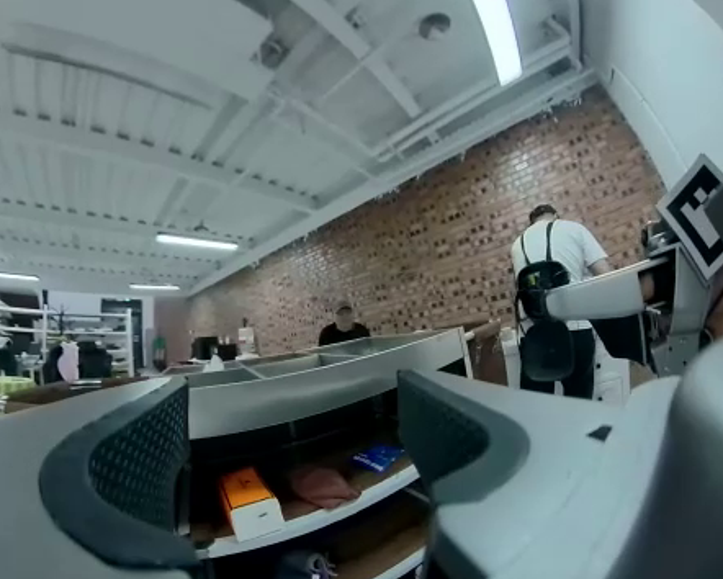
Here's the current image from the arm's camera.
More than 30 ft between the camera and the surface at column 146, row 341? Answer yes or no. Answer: No.
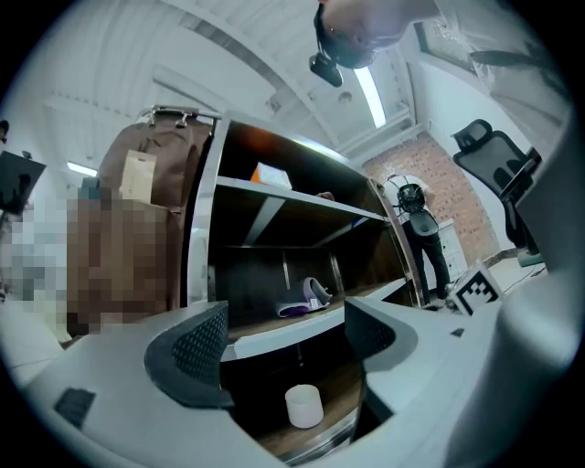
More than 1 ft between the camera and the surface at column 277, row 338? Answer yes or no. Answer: No.
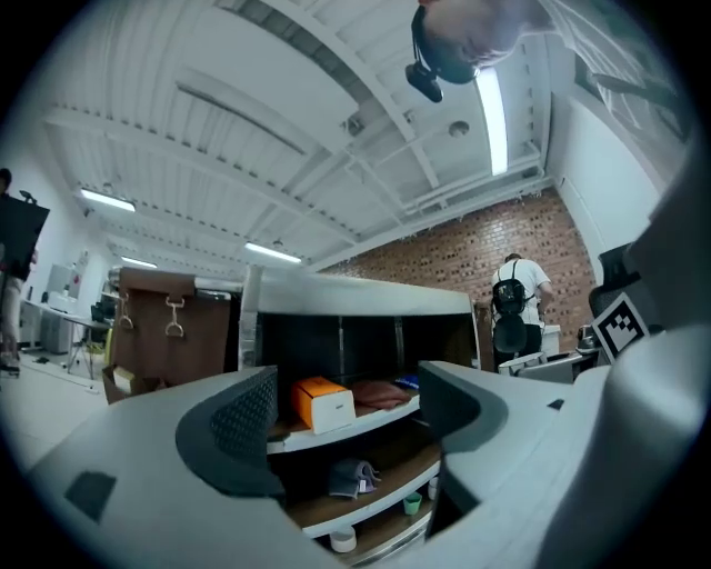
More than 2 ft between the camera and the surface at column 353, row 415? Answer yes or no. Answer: No.
